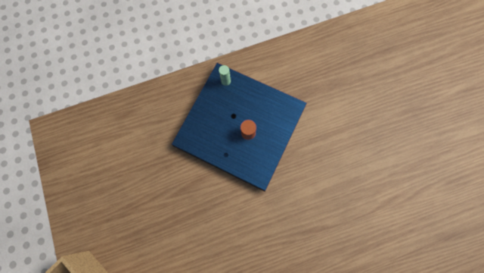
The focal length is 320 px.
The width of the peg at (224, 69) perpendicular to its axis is 1 cm.
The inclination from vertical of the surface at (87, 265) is 0 degrees.
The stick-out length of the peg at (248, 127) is 2 cm.
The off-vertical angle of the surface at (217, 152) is 90 degrees.
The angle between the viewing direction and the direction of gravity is 14 degrees.
